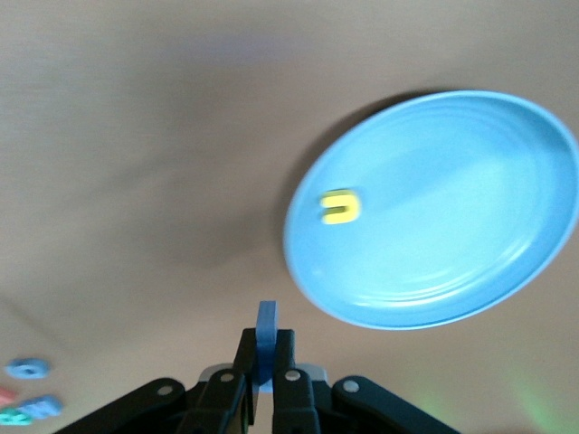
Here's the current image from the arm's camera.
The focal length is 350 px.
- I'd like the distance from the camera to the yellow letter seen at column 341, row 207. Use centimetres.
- 24.6 centimetres
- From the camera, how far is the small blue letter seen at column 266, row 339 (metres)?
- 0.145 metres
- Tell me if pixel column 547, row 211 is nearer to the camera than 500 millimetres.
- Yes
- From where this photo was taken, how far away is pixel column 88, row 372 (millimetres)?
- 366 millimetres
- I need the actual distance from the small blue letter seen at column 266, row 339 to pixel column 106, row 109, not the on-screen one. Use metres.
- 0.167 metres
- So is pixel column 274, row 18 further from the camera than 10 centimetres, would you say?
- Yes
